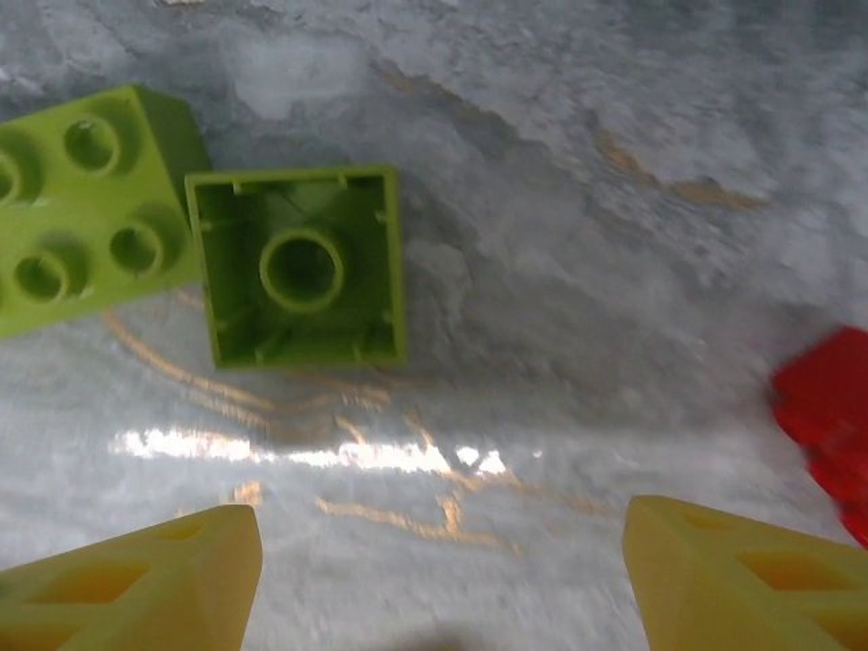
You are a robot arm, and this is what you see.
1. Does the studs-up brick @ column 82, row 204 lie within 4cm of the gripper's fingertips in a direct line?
No.
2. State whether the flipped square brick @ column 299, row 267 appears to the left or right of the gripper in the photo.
Left.
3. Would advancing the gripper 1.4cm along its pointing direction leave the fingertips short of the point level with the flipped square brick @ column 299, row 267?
Yes.
